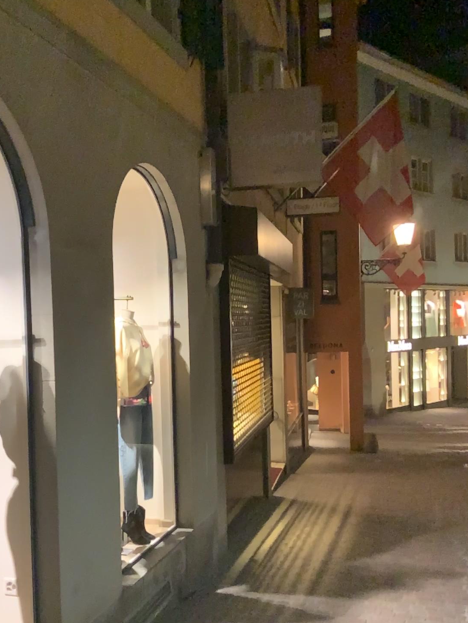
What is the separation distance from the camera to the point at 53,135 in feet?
11.1

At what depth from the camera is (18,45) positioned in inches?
120

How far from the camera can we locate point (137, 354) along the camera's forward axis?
4.81 meters

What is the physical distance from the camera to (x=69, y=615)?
10.7 ft

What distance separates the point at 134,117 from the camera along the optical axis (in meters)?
4.32

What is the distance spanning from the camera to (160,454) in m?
4.95

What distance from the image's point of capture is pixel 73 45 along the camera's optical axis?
3547 mm

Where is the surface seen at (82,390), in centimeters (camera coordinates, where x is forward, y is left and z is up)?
(347, 77, -40)

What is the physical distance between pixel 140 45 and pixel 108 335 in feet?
6.75

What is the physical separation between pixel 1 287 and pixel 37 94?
3.06 feet

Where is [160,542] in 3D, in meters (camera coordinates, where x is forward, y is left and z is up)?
(4.70, 0.51, -1.60)

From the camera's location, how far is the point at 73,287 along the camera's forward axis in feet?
11.4

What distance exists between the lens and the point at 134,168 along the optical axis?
4353 mm

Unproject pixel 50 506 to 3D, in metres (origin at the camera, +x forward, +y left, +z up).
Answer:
(3.33, 0.91, -0.96)
